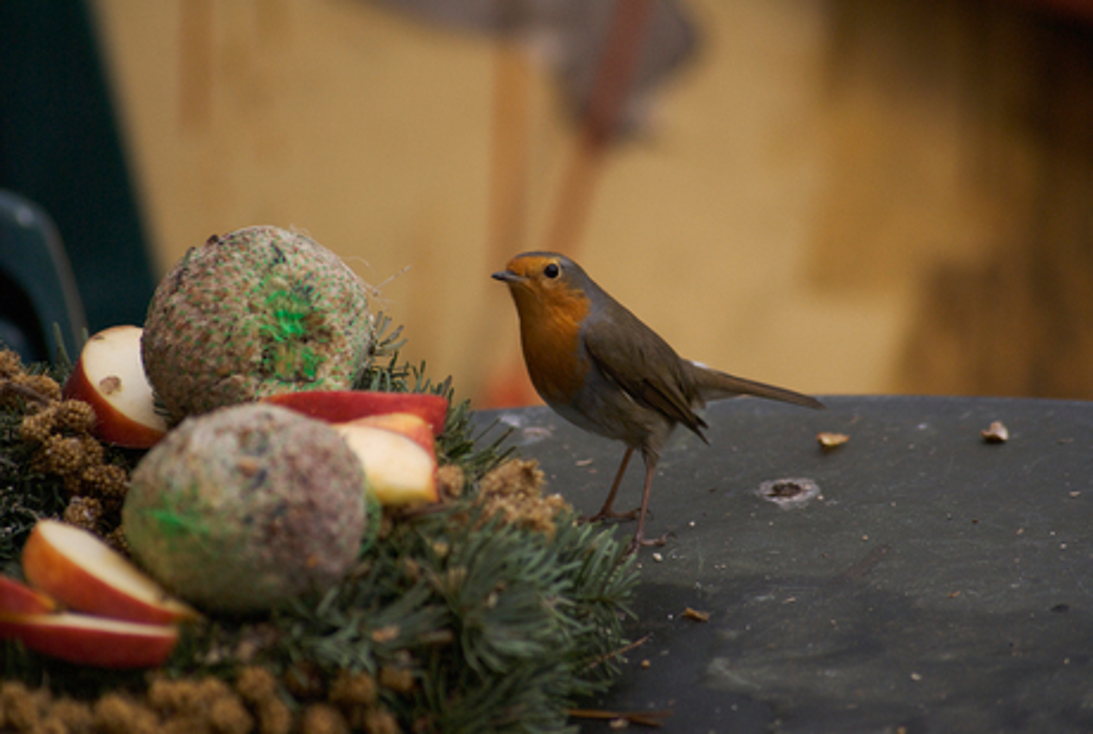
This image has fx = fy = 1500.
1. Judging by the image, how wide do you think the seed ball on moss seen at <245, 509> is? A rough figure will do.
The seed ball on moss seen at <245, 509> is roughly 2 in across.
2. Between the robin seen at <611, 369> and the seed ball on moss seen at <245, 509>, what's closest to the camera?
The robin seen at <611, 369> and the seed ball on moss seen at <245, 509> differ in depth, and the closer of them is the seed ball on moss.
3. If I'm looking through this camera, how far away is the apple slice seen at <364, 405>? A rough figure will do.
The depth at the apple slice seen at <364, 405> is 16 in.
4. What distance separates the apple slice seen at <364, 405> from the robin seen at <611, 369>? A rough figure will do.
The distance separating the apple slice seen at <364, 405> and the robin seen at <611, 369> is roughly 6 in.
